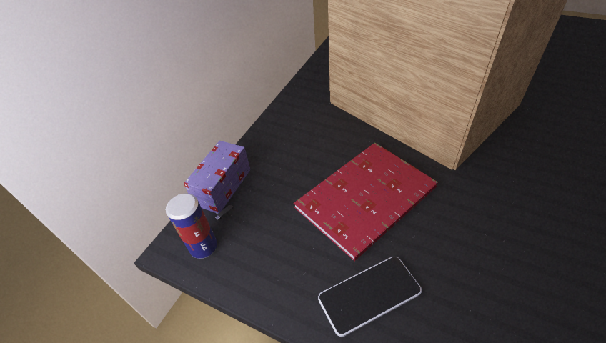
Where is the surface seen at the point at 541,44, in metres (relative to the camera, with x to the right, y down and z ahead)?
(0.487, -0.259, 0.747)

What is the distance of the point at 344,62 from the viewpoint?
0.836 m

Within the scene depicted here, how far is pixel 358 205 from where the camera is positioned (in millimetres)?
716

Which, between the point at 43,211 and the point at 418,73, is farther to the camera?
the point at 43,211

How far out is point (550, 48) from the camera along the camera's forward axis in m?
1.056

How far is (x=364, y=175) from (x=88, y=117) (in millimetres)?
599

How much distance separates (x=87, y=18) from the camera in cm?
71.5

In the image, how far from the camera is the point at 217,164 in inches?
29.05

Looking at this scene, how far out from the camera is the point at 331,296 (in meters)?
0.604

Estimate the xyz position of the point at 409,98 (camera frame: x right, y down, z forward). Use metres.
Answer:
(0.218, -0.151, 0.753)

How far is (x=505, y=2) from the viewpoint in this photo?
52.0 cm

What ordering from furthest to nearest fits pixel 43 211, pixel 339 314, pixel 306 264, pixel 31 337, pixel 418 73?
pixel 31 337 → pixel 43 211 → pixel 418 73 → pixel 306 264 → pixel 339 314

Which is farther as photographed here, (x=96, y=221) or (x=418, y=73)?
(x=96, y=221)

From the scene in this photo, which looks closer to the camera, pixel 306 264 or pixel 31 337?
pixel 306 264

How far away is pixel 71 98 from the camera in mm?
733

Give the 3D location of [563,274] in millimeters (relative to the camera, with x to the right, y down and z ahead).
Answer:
(433, 170, 608)

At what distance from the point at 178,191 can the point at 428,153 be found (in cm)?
73.5

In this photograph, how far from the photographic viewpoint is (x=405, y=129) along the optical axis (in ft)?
2.664

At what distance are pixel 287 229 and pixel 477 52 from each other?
451 millimetres

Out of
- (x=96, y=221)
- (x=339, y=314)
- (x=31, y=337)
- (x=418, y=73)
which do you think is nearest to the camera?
(x=339, y=314)

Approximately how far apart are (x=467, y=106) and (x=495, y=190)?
7.55 inches

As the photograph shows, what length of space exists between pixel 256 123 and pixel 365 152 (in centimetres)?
29.2

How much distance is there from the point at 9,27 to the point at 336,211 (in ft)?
2.109
